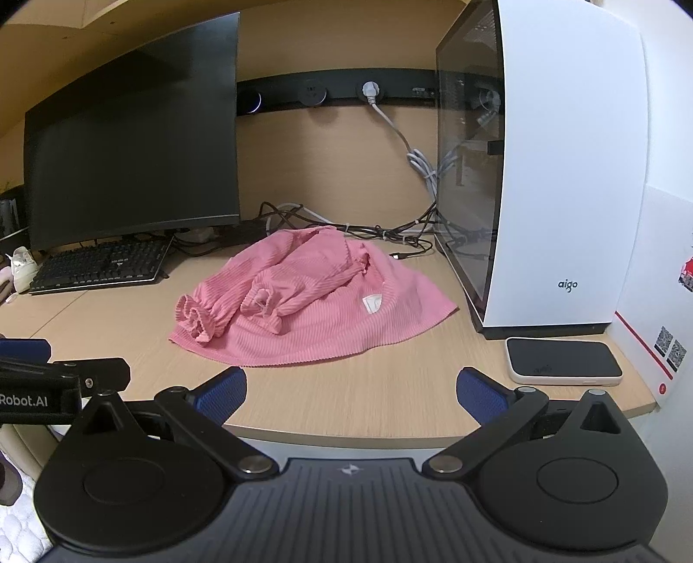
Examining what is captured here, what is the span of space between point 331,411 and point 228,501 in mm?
240

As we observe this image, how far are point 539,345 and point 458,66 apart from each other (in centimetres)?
40.5

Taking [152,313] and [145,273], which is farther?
[145,273]

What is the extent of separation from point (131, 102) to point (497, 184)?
66.5 cm

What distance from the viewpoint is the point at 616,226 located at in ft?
0.900

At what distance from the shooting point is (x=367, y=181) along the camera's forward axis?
68.3cm

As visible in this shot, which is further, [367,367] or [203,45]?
[203,45]

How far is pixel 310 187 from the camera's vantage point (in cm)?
69.5

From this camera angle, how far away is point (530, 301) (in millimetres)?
329

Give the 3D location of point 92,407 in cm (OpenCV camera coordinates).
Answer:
(-7.5, 3.2, 6.8)

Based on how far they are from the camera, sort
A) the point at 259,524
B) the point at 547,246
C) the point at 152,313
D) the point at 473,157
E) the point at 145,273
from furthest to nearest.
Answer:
the point at 145,273 > the point at 152,313 > the point at 473,157 > the point at 547,246 > the point at 259,524

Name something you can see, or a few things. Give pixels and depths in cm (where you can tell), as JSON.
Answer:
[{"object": "phone", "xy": [563, 362], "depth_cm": 29.4}, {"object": "curved hem", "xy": [303, 357], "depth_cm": 33.4}, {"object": "white care label", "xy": [373, 302]}, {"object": "white computer case", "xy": [563, 173], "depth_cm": 25.9}]

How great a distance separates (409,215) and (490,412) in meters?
0.651

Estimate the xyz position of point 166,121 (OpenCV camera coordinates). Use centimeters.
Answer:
(-34.0, -32.5, 46.5)

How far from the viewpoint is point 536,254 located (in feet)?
0.991

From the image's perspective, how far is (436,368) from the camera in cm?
32.1

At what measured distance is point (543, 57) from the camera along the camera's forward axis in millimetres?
205

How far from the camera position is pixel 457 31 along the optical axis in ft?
1.082
